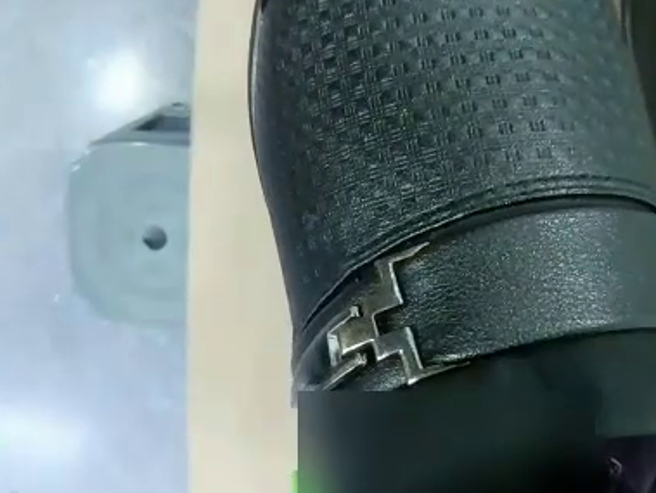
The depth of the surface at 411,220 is 11.1 cm.
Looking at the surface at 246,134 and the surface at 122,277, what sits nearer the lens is the surface at 246,134.
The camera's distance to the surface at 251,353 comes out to 34.9 cm.
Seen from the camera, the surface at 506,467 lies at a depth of 9.5 cm.
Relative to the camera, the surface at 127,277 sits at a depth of 86.1 cm.
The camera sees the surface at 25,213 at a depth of 127.7 cm.
